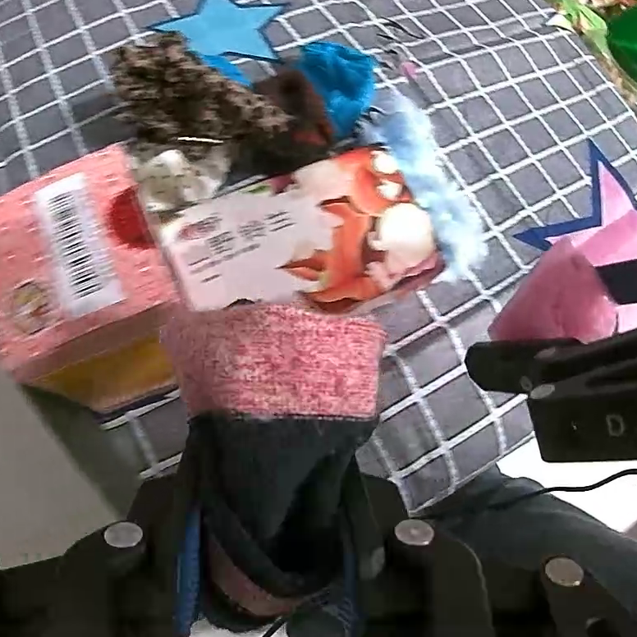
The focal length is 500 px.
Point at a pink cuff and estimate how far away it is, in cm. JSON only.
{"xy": [247, 358], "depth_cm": 9.1}
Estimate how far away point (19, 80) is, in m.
0.40
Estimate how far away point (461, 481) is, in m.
0.31
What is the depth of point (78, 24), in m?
0.42
